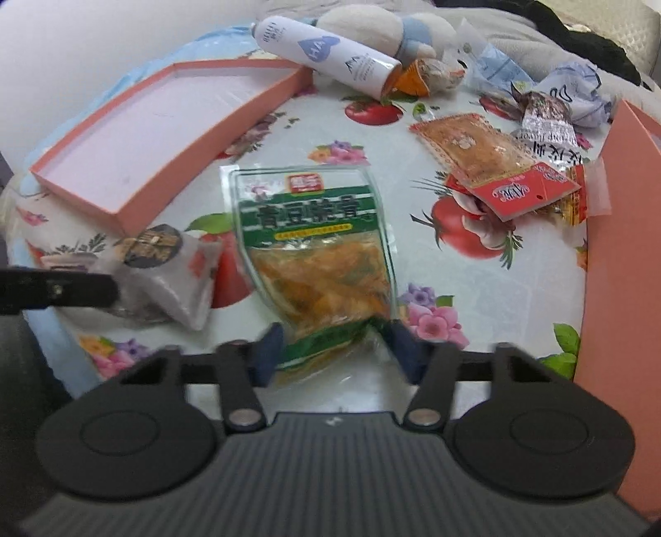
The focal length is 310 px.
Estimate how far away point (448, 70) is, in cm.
32.5
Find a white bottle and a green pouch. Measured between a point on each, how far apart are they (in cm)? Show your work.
White bottle: pixel (326, 54), depth ≈ 31.6 cm
Green pouch: pixel (313, 248), depth ≈ 14.6 cm
Offset across the image ≈ 24.2 cm
Depth offset = 31.6 - 14.6 = 17.0 cm
Straight-line distance = sqrt(offset across the image^2 + depth offset^2) = sqrt(24.2^2 + 17.0^2) = 29.6 cm
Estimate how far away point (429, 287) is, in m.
0.19
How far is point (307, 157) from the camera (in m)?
0.28
